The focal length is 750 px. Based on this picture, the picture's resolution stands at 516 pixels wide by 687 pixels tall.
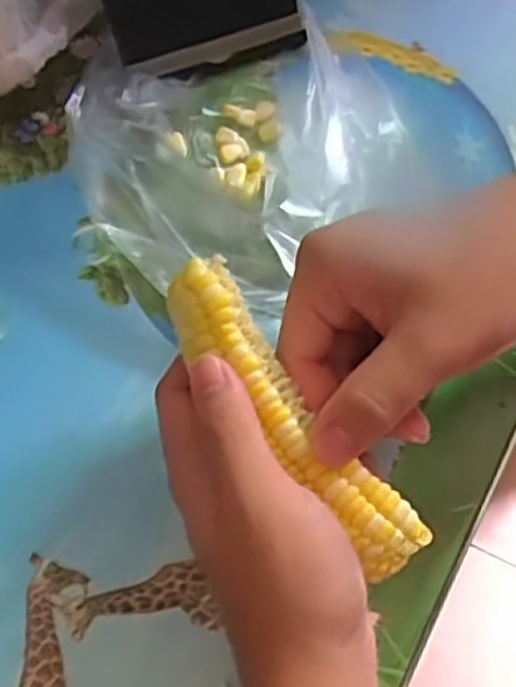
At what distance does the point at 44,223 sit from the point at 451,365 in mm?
229

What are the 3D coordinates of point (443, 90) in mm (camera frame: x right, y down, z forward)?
(98, -134, 389)

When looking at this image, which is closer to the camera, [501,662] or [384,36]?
[384,36]

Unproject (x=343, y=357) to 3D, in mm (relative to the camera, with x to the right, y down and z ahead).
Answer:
(33, 5, 285)

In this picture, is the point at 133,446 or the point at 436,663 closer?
the point at 133,446

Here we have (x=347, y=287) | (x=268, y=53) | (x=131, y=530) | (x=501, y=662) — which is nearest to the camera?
(x=347, y=287)

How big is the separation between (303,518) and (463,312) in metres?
0.09

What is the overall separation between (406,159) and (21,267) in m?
0.20

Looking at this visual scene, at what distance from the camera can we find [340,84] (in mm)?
369

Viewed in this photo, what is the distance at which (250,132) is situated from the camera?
1.281 feet

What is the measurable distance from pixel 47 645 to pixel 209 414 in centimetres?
13.7

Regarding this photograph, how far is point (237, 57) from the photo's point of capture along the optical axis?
1.322 feet

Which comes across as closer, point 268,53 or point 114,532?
point 114,532

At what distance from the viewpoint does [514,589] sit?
0.78m

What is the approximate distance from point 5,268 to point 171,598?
17.9 centimetres

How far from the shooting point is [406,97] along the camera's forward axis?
1.251 ft

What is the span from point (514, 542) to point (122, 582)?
583 millimetres

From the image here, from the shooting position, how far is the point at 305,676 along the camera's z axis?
0.773 feet

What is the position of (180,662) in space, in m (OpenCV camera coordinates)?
(-0.032, 0.130, 0.309)

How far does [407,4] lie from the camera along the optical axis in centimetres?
41.4

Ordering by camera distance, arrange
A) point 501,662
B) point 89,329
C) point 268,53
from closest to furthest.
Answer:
point 89,329
point 268,53
point 501,662

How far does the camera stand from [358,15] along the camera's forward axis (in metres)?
0.42

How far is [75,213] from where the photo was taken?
0.38 m
